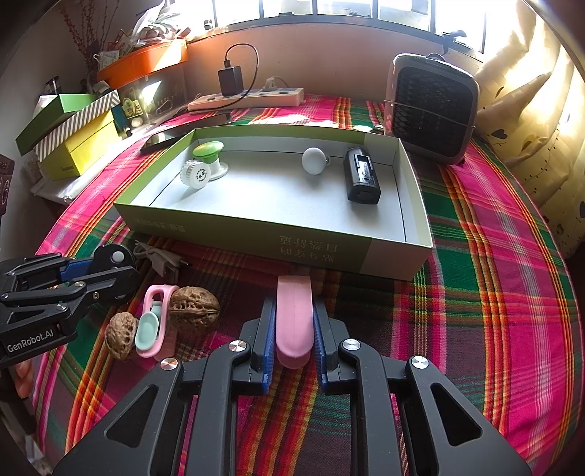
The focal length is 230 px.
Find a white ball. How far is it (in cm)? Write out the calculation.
Pixel: (313, 159)
Opposite edges: (304, 151), (323, 170)
Span in the image = √((323 − 304)² + (170 − 151)²) = 27 px
Real span ≈ 2.5 cm
Distance = focal length × real span / span in the image = 230 × 2.5 / 27 = 21.3 cm
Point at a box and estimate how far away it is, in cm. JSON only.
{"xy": [269, 209], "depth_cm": 18.1}
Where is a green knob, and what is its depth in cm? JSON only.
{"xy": [206, 152], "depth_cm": 19.3}
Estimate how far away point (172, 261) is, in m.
0.139
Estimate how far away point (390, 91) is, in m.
0.203
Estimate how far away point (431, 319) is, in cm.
11.6
